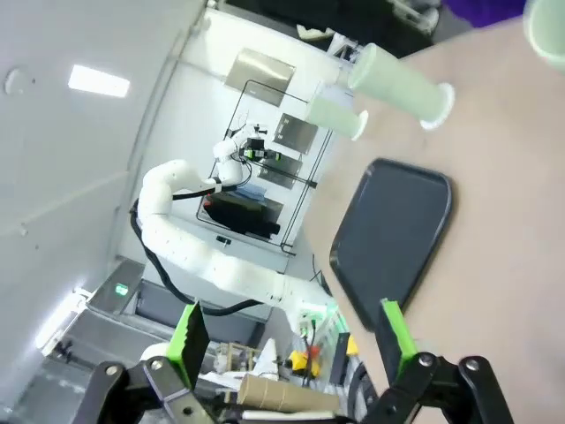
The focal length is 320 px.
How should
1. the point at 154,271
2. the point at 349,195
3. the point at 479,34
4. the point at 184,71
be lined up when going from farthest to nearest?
the point at 154,271 → the point at 184,71 → the point at 349,195 → the point at 479,34

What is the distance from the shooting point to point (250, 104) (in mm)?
4104

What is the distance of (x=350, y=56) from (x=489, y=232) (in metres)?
3.44

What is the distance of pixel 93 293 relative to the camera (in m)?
3.78

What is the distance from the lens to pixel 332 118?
851mm

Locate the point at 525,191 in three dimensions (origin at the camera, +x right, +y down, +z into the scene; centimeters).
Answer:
(25.4, -3.3, 27.0)

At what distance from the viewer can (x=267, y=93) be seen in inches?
160.61

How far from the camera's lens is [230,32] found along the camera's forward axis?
3.84 m

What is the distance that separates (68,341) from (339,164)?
11.646 feet

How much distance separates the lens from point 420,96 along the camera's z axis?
1.508 ft

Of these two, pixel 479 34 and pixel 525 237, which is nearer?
pixel 525 237

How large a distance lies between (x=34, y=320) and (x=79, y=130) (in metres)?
1.94

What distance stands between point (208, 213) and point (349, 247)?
382.1 centimetres

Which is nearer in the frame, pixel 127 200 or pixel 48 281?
pixel 48 281

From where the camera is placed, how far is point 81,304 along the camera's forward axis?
11.013 feet

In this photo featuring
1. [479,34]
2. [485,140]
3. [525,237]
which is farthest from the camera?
[479,34]

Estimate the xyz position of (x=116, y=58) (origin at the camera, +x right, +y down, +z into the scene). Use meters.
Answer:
(-1.541, -1.502, 2.392)

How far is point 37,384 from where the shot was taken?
2.21 meters

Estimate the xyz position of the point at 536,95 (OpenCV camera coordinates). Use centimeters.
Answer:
(29.8, -15.0, 27.4)

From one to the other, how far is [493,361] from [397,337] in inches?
8.93

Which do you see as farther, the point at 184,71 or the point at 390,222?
the point at 184,71

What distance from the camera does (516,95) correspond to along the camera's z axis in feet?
1.02

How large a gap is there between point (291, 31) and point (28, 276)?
4.29 metres
